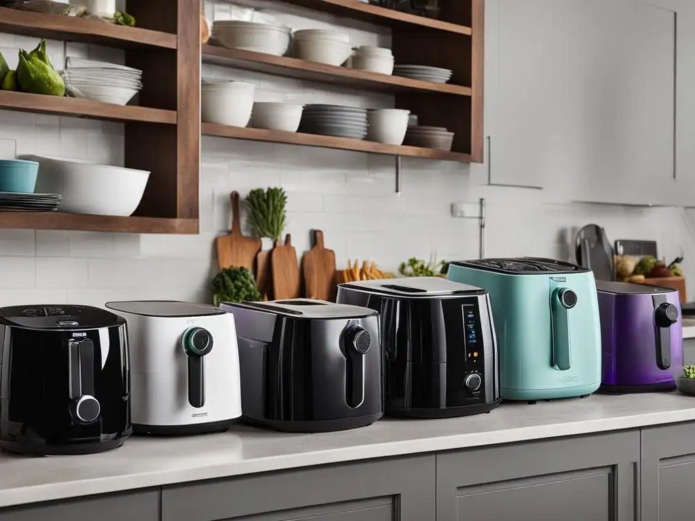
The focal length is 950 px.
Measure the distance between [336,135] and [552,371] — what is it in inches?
50.6

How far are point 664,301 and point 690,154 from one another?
2177 millimetres

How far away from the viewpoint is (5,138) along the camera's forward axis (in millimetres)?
2727

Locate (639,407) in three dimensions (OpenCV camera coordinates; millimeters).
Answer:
(681, 343, 2206)

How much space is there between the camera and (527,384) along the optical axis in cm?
223

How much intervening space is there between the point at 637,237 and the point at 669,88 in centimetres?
77

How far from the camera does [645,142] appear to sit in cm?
415

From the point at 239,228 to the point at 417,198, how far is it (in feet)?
2.74

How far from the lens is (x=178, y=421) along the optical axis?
1.84 metres

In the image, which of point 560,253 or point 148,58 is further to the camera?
point 560,253

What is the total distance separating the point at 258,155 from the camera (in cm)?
331

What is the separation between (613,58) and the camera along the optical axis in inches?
157

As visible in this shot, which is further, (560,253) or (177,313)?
(560,253)

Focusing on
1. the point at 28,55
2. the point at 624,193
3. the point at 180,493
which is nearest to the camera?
the point at 180,493

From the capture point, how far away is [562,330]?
2.24m

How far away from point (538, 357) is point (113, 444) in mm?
1012

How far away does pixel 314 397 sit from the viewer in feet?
6.22

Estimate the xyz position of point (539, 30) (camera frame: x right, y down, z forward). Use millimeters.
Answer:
(744, -891, 3683)

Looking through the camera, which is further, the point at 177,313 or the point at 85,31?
the point at 85,31

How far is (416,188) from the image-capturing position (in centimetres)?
376

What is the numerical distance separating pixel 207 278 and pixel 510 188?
1523mm

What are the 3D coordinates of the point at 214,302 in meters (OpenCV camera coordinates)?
(-0.44, 0.14, 3.19)

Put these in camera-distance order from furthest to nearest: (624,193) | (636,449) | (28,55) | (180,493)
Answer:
(624,193), (28,55), (636,449), (180,493)
